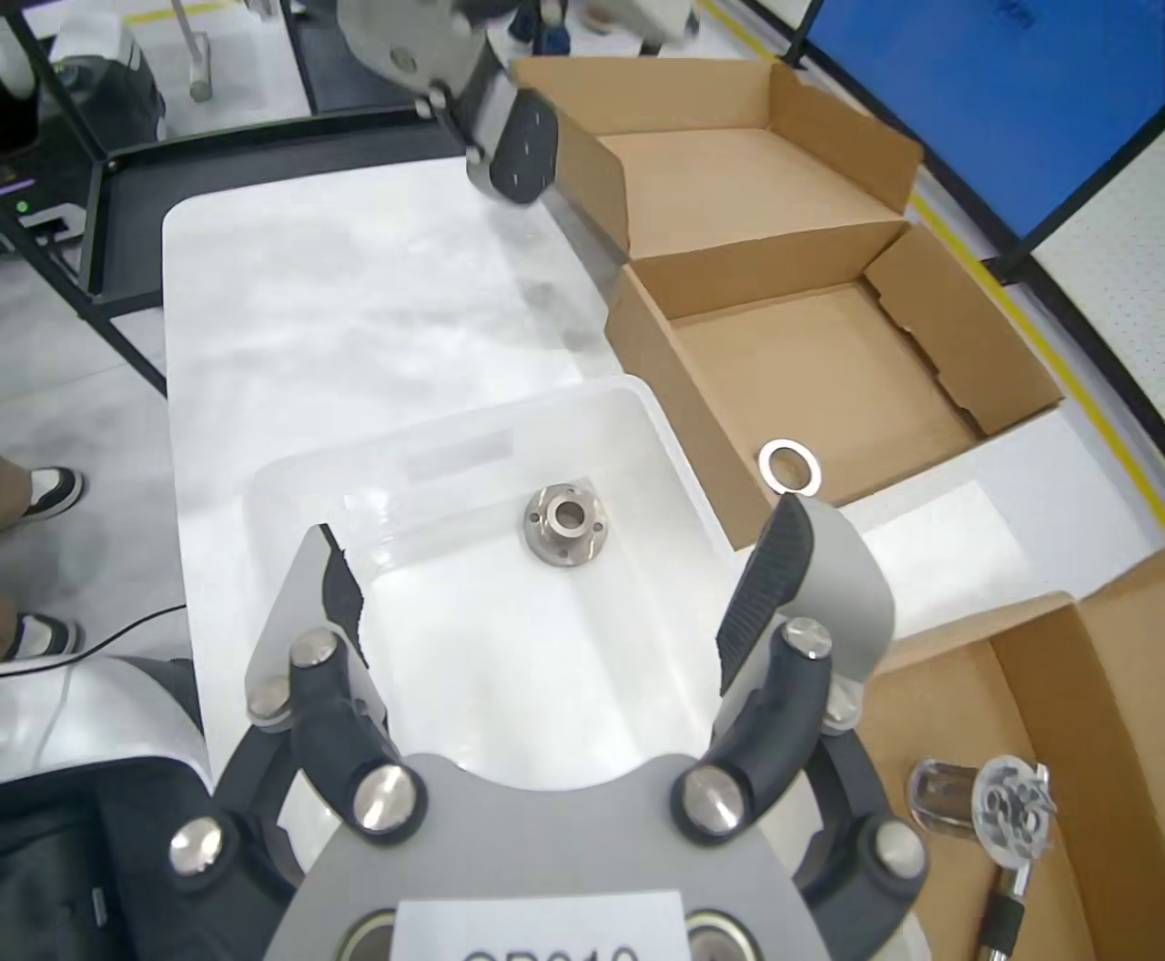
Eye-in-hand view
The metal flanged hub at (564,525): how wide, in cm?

5.6

